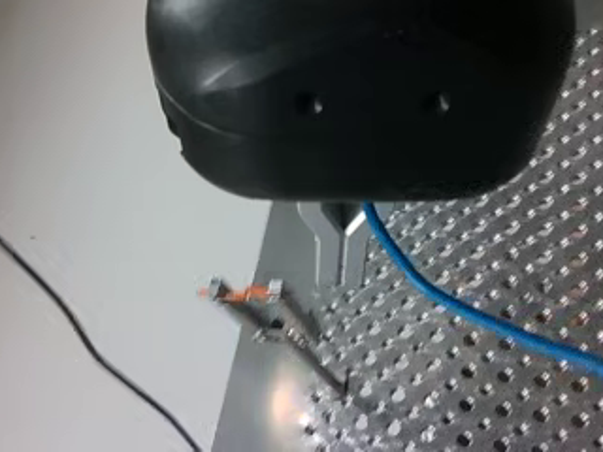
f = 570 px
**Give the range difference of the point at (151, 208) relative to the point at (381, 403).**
Around 138 mm deeper.

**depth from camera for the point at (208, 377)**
394 mm or so.

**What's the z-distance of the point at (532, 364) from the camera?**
I'd say 335 mm.

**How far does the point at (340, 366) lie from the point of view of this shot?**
I'd say 364 mm.

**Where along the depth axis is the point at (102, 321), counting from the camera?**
Its depth is about 441 mm.

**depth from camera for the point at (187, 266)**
Its depth is about 445 mm.

